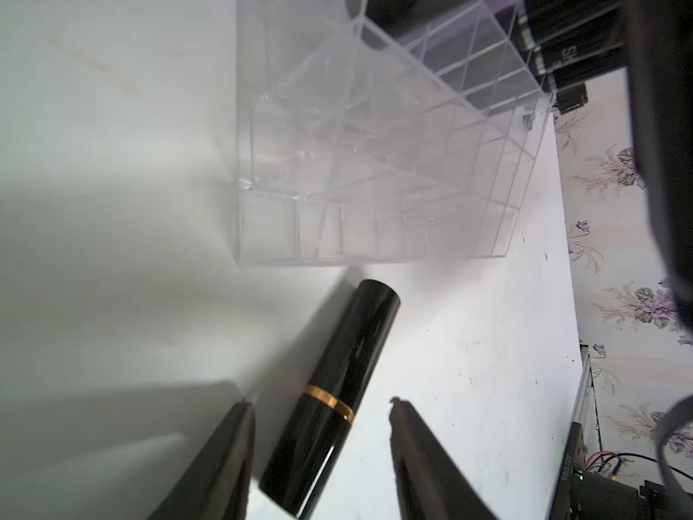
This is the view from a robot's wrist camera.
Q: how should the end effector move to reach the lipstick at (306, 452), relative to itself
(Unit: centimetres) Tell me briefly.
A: About 0.6 centimeters left, 1.3 centimeters down and 0.3 centimeters back.
